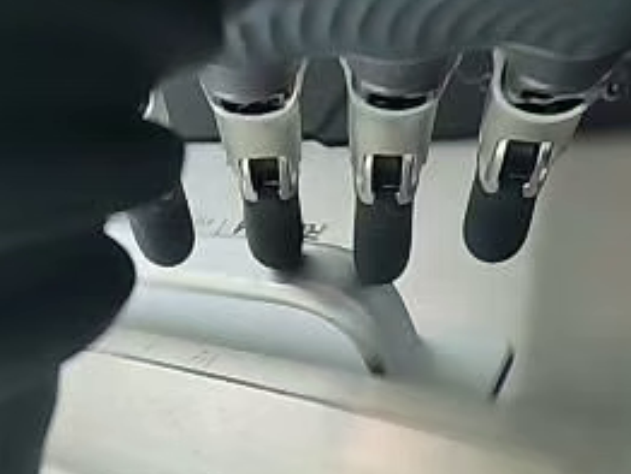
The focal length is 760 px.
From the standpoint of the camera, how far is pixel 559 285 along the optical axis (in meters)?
0.166

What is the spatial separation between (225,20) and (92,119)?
14mm

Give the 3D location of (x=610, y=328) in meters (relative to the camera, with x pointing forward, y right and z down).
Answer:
(0.152, 0.059, 0.019)

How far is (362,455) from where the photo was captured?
0.147 metres

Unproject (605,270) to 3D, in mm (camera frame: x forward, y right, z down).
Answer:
(162, 61, 8)

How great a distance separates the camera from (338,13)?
0.070 meters

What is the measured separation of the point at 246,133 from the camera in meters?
0.154

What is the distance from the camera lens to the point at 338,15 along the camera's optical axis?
0.230 feet

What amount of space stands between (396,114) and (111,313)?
0.320 ft

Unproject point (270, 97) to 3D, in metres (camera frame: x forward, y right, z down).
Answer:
(0.143, -0.008, -0.025)

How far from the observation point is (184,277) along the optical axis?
0.651 ft

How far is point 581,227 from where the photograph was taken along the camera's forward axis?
174 millimetres

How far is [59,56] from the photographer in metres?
0.047

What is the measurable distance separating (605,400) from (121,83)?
0.397 ft

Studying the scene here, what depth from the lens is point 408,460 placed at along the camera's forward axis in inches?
5.65
